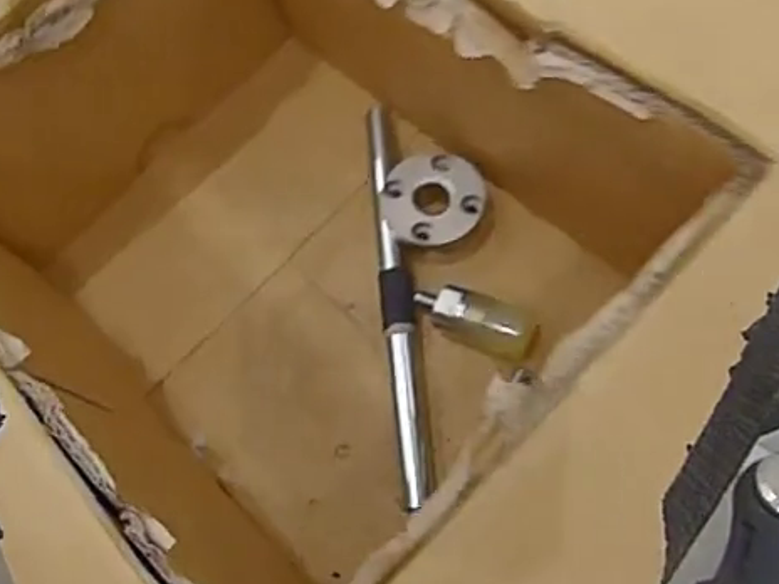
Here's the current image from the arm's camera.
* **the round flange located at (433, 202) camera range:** 44.8cm
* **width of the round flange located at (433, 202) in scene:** 5.6cm
